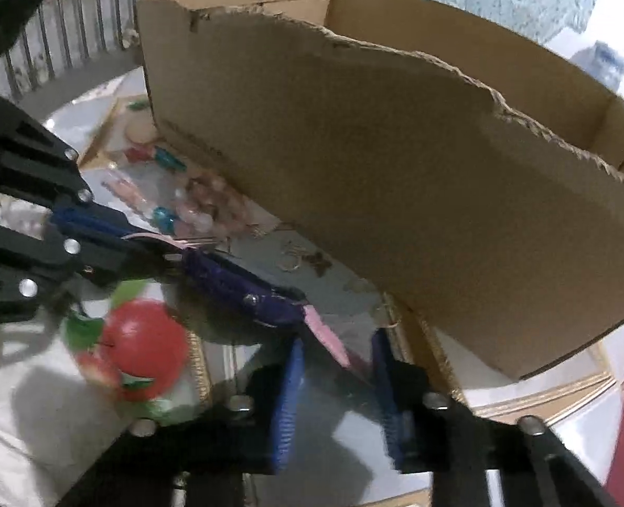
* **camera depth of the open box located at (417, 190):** 4.1 inches
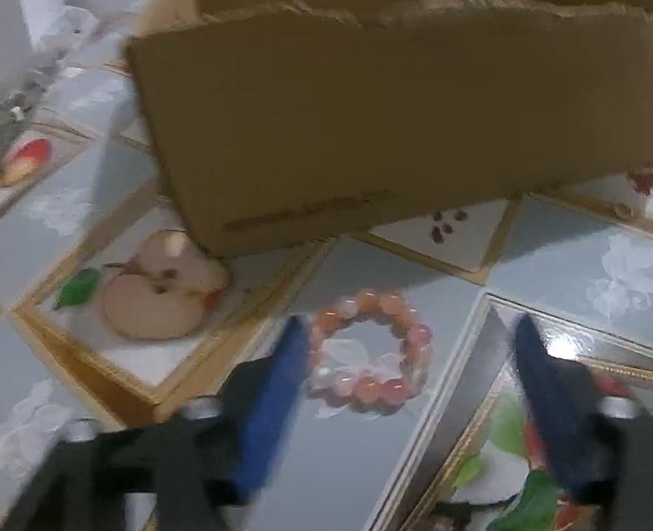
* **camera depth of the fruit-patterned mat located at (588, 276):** 7.3 inches
